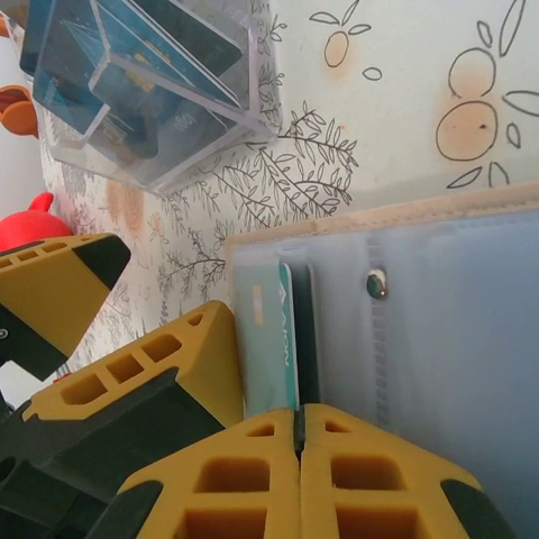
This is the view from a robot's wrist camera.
Q1. Stitching this image onto the right end of a panorama, would the red toy located at (33, 225) sit nearer the stitch line than the far edge?
A1. Yes

Q2. From the camera's view, if the gripper moved a little rightward, would the space between it and the red toy located at (33, 225) get smaller or larger?
A2. Larger

